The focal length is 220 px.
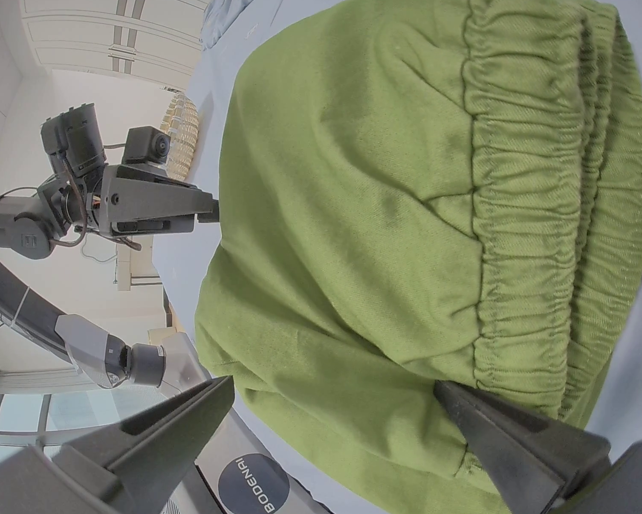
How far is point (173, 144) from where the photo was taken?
0.366m

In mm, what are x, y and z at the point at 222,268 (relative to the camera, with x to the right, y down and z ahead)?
(-65, 7, 139)

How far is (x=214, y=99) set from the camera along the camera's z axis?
399 mm

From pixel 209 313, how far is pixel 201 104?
24.49 inches

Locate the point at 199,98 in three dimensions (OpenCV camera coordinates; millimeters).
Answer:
(-355, -468, 524)

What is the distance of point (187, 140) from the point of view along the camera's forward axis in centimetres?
39.3

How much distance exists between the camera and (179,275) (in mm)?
464

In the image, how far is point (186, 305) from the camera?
15.79 inches

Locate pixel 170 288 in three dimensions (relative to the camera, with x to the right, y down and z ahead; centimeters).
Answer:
(-42.0, 8.0, 54.3)

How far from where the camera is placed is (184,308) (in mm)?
418

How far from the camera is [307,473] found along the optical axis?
0.458 ft

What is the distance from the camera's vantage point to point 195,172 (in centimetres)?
41.2

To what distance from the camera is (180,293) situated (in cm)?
44.1

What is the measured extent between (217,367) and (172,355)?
31.4cm

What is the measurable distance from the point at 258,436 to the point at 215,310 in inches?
7.03

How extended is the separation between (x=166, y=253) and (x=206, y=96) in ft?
1.565

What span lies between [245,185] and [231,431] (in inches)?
11.98

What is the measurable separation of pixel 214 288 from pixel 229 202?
0.056m
